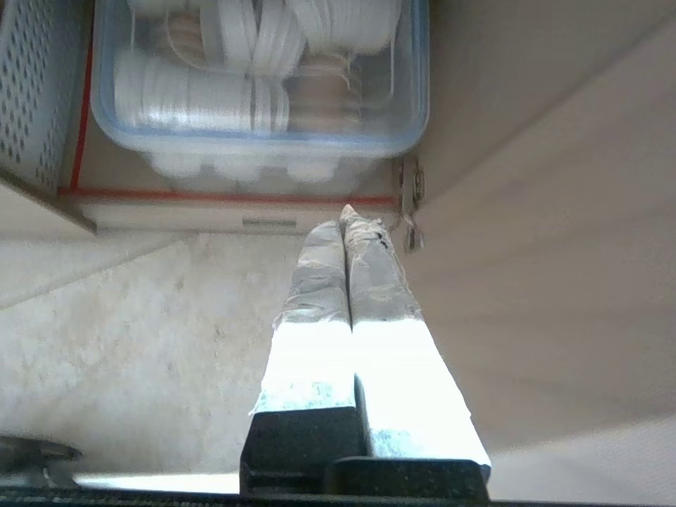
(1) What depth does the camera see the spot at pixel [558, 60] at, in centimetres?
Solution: I'd estimate 28.5 centimetres.
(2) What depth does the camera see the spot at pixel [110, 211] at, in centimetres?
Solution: I'd estimate 56.5 centimetres.
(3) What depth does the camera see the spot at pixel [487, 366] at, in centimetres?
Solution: I'd estimate 39.5 centimetres.
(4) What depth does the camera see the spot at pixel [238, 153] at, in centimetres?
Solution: I'd estimate 40.7 centimetres.
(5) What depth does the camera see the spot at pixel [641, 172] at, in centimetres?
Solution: I'd estimate 22.8 centimetres.
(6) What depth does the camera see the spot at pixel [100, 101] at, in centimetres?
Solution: I'd estimate 38.5 centimetres.
